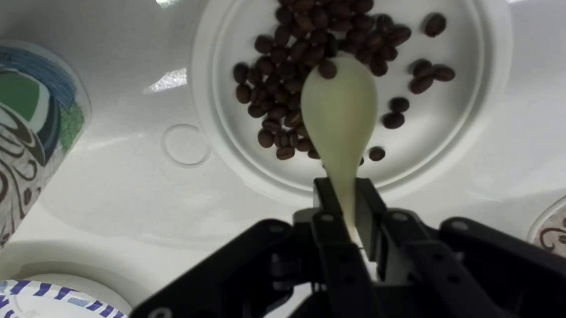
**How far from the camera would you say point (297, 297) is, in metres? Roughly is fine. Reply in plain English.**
The depth of point (297, 297) is 0.29 m.

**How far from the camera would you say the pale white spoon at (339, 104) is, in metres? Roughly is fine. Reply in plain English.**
The depth of the pale white spoon at (339, 104) is 0.17 m.

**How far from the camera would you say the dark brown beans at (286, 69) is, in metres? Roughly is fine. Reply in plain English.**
The depth of the dark brown beans at (286, 69) is 0.18 m.

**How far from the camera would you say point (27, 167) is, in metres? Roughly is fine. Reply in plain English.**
The depth of point (27, 167) is 0.14 m.

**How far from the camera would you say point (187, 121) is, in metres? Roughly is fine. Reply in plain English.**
The depth of point (187, 121) is 0.20 m.

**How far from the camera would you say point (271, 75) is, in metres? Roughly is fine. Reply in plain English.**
The depth of point (271, 75) is 0.18 m.

